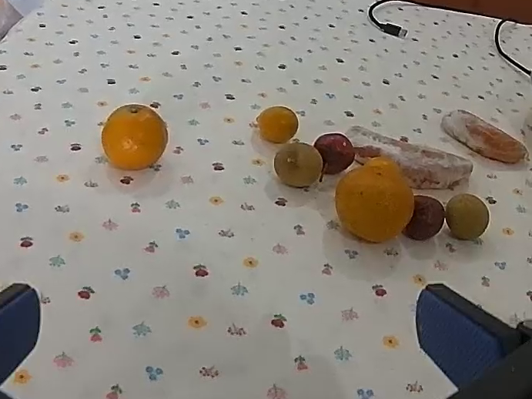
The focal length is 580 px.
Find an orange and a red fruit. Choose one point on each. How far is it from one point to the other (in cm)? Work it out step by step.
Orange: pixel (136, 134), depth ~ 32.2 cm
Red fruit: pixel (337, 151), depth ~ 34.4 cm
Gap in the image plane ~ 11.8 cm
Depth gap = 34.4 - 32.2 = 2.2 cm
Total distance = sqrt(gap in the image plane**2 + depth gap**2) = sqrt(11.8**2 + 2.2**2) = 12.0 cm
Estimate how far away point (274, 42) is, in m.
0.514
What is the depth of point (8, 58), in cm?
43.4
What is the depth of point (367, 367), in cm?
23.7
